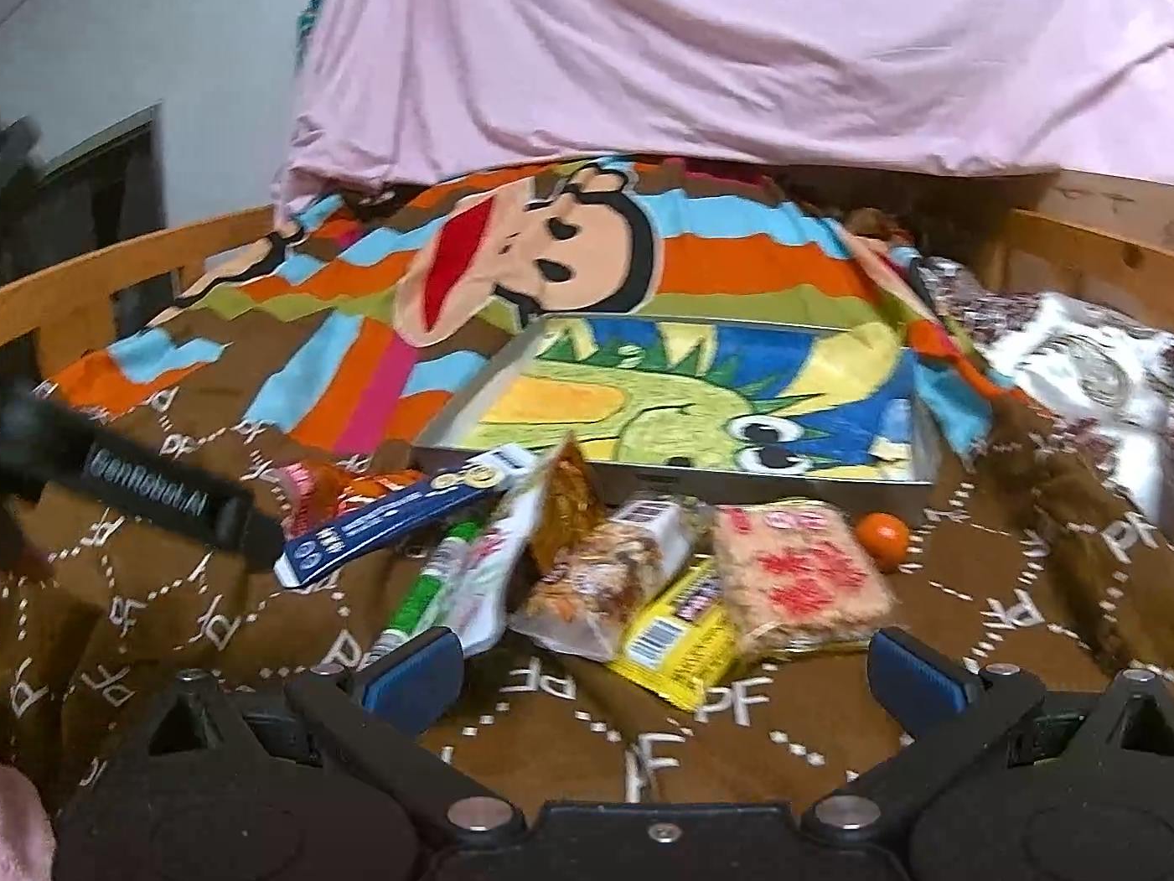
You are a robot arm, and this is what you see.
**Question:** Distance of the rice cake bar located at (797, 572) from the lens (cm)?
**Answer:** 29.0

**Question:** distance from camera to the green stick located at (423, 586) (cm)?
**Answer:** 30.9

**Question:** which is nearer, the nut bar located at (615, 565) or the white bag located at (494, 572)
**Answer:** white bag

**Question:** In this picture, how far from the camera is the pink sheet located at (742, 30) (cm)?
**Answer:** 68.4

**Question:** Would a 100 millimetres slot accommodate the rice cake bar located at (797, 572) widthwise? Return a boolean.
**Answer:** True

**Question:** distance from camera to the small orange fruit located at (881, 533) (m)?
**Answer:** 0.325

